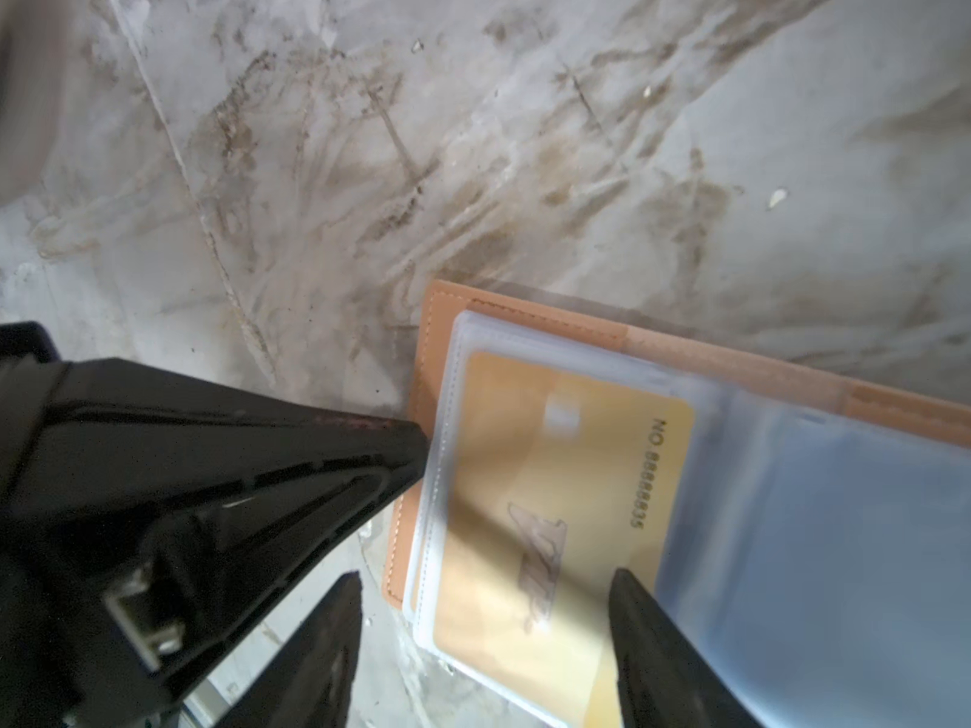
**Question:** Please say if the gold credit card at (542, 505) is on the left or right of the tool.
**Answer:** right

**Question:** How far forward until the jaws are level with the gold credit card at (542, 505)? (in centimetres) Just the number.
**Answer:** 1.6

